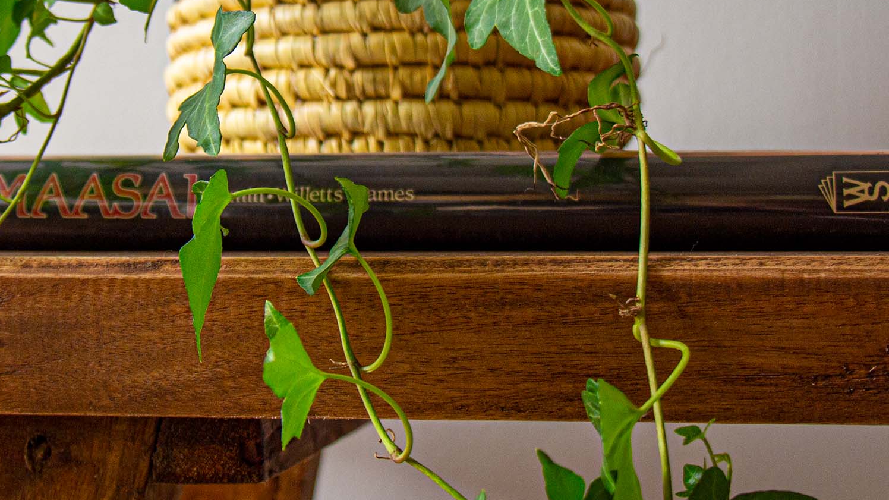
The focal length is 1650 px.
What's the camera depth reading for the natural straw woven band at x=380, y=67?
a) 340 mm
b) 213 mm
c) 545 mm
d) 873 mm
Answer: c
